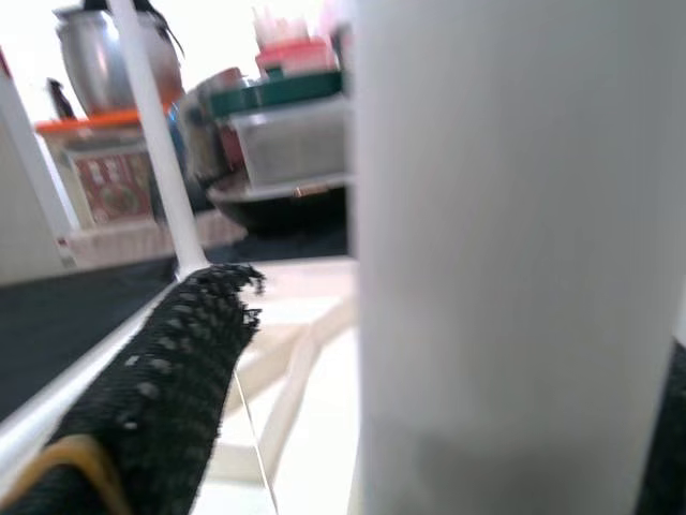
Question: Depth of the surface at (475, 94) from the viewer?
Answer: Somewhere near 5.2 centimeters.

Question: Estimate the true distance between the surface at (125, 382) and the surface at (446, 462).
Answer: Straight line: 4.9 centimeters.

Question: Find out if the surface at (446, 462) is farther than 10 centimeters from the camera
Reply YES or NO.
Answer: NO

